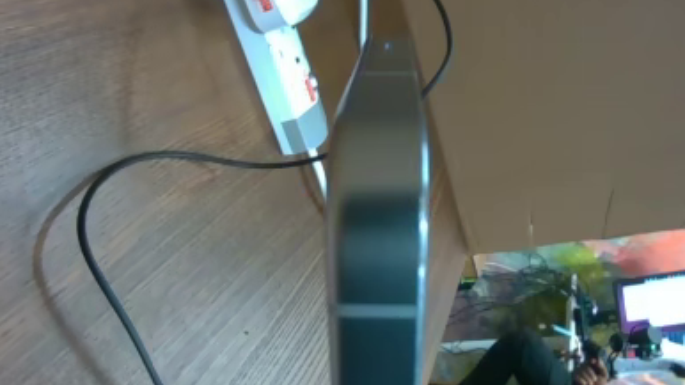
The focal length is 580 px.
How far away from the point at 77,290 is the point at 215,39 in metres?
0.21

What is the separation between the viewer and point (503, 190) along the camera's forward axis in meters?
0.88

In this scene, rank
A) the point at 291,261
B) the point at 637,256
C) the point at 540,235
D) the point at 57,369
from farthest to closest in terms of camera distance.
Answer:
the point at 637,256 > the point at 540,235 > the point at 291,261 > the point at 57,369

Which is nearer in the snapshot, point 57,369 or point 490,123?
point 57,369

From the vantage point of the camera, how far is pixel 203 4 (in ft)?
1.39

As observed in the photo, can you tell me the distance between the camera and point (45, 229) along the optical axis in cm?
28.8

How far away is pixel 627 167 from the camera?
31.54 inches

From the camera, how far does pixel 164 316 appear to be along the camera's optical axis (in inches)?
13.62

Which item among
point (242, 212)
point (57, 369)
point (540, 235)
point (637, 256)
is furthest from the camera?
point (637, 256)

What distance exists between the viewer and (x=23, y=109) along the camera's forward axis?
28.9 cm

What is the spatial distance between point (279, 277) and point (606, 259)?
222.8cm

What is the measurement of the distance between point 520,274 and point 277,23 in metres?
2.17

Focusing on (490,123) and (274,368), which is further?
(490,123)

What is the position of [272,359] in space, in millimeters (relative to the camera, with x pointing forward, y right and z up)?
(434, -53, -127)

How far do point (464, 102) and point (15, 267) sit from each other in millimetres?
667

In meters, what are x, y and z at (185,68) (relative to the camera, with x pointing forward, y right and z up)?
(0.397, -0.103, 0.082)

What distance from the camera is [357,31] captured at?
2.170ft

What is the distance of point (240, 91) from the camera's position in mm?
448

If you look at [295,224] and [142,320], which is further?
[295,224]

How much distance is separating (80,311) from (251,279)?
0.14 meters

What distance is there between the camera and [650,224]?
0.83m

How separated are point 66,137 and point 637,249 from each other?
7.916ft

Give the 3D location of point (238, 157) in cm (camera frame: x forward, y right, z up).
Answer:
(43.3, -7.6, 2.5)
